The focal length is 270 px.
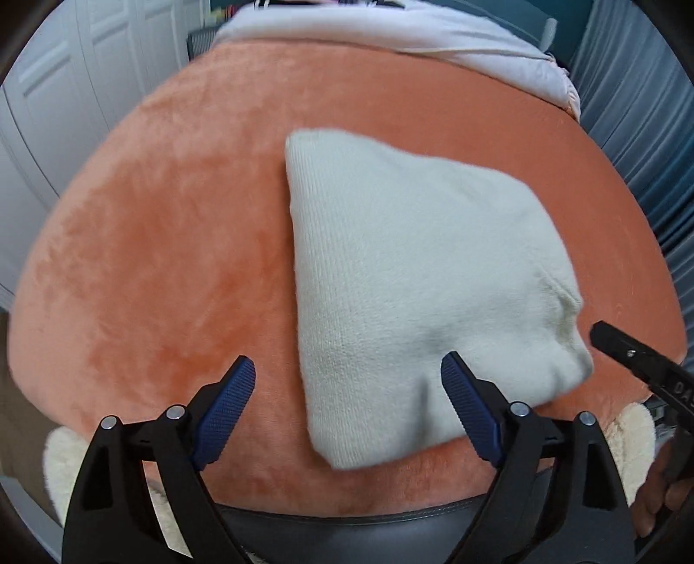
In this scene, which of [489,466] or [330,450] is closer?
[330,450]

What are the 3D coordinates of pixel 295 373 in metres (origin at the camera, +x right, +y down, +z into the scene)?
(-0.036, 0.063, 0.180)

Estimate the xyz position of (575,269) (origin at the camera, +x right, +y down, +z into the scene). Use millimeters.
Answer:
(327, -23, 278)

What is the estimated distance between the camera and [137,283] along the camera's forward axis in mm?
189

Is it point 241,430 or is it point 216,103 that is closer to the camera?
point 241,430

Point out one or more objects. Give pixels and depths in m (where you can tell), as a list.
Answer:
- folded cream knit garment (416, 295)
- orange plush blanket (165, 243): 0.210 m

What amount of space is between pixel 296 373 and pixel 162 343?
111mm

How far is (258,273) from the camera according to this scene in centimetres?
21.0

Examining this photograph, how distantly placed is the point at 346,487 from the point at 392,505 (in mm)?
41

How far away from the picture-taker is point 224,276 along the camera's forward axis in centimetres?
20.5

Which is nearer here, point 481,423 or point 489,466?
point 481,423

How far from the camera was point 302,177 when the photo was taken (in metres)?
0.209

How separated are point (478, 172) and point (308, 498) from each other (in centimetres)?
33.4

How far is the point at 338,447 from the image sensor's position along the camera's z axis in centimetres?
13.1

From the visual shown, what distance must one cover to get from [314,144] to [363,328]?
17.9cm

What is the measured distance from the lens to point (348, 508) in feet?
0.469

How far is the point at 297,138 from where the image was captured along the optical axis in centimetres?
23.5

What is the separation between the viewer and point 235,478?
14.0 centimetres
